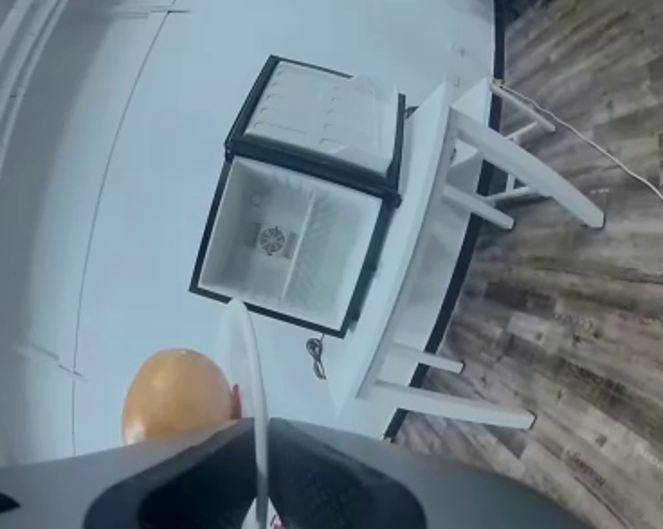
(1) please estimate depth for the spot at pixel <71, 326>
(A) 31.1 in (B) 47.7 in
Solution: (B) 47.7 in
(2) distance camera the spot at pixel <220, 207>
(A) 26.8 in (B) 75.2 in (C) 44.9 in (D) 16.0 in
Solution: (A) 26.8 in
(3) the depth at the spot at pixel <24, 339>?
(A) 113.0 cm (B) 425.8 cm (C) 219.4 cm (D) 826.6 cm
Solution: (A) 113.0 cm
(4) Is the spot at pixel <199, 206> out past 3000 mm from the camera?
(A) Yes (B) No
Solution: (B) No
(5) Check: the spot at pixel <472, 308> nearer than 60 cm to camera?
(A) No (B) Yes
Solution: (A) No
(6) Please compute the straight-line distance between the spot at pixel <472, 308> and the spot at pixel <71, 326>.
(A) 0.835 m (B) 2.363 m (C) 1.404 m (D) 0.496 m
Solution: (B) 2.363 m
